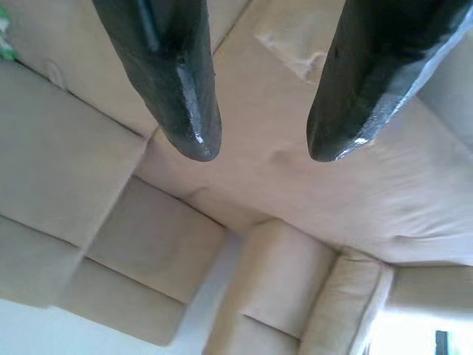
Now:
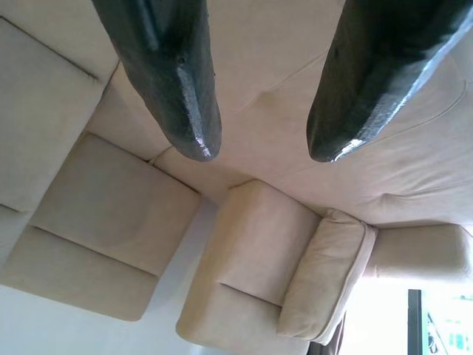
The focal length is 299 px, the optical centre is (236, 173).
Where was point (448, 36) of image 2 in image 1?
on the gripper
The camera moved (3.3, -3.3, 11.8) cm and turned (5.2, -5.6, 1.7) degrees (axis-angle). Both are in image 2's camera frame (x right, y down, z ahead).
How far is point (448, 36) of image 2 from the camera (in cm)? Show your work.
Same point in image 1: it moves with the camera, so can't triangulate
Depth: about 5.4 cm
